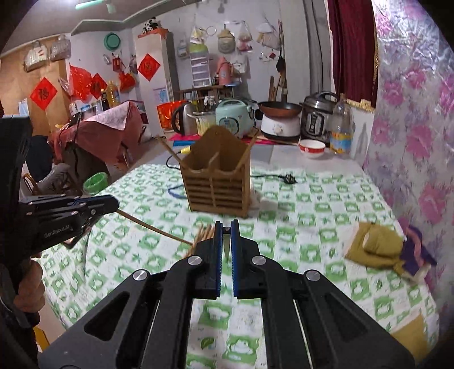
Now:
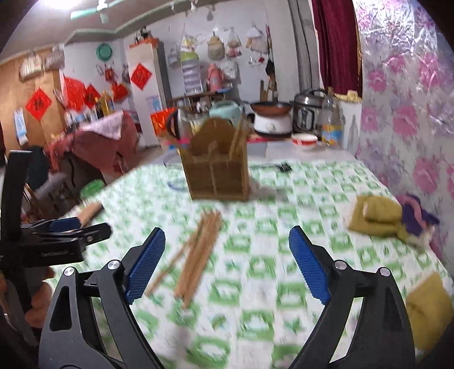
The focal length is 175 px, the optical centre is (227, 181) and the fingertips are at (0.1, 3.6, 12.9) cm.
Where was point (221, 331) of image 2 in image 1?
[208, 350]
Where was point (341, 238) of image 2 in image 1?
[336, 267]
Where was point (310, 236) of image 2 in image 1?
[306, 264]
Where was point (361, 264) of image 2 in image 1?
[352, 296]
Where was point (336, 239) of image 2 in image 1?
[331, 268]
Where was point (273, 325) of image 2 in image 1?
[257, 351]
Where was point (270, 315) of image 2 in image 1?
[255, 342]
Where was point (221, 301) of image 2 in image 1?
[210, 322]
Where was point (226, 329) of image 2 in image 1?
[213, 349]
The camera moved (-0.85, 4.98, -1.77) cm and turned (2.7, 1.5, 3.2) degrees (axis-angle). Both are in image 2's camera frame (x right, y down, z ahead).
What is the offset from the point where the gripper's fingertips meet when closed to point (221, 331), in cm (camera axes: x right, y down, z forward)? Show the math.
In image 1: (208, 350)
Lens distortion: too large to triangulate
Depth by eye ≈ 15.1 cm
Right of the camera ≈ -0.7 cm
Down from the camera ≈ 17.8 cm
Offset = (right, down, depth) - fingertips = (-0.7, 17.8, 15.1) - (0.1, 3.6, 12.9) = (-0.8, 14.2, 2.2) cm
Between the fingers? no
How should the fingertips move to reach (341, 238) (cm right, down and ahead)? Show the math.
In image 1: (336, 267)
Lens distortion: too large to triangulate
Depth by eye ≈ 25.3 cm
Right of the camera ≈ 20.4 cm
Down from the camera ≈ 10.2 cm
Offset = (right, down, depth) - fingertips = (20.4, 10.2, 25.3) - (0.1, 3.6, 12.9) = (20.3, 6.6, 12.4) cm
Between the fingers? no
